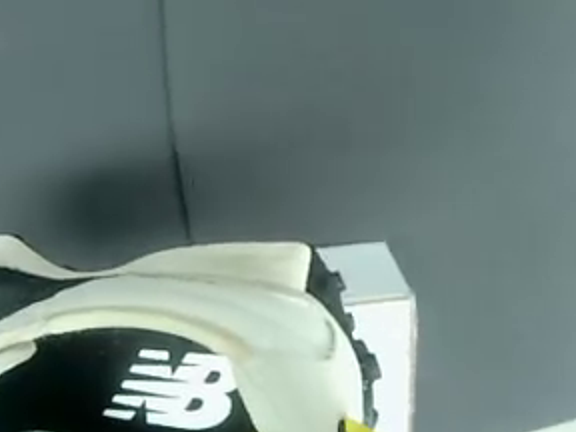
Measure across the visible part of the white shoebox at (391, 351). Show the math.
Actual size ≈ 15.3 cm
Endpoints: (357, 245), (411, 413)
Size in the image = √((411 − 357)² + (413 − 245)²) = 176 px
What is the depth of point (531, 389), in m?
0.48
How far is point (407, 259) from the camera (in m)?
0.39
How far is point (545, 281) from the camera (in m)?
0.41
